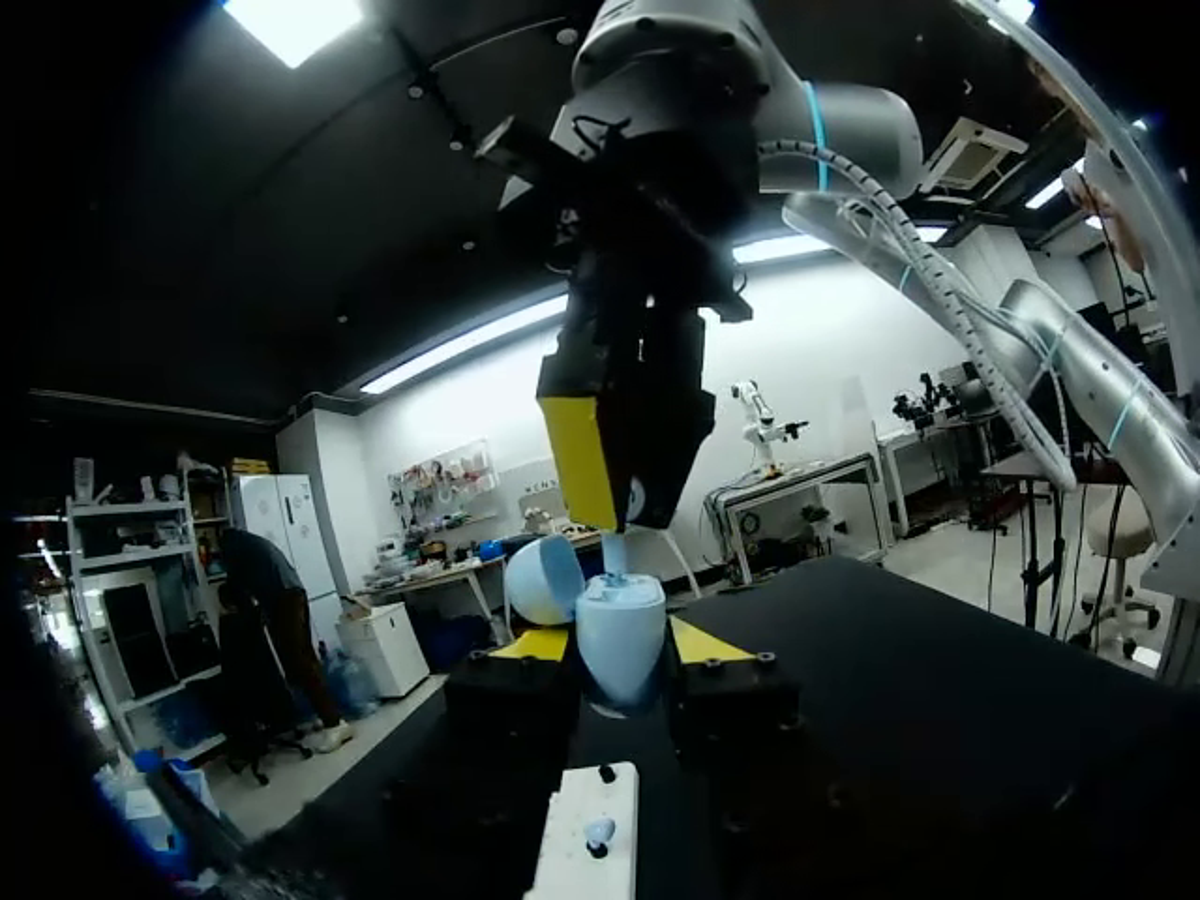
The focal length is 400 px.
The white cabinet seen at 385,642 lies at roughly 211.9 centimeters from the camera.
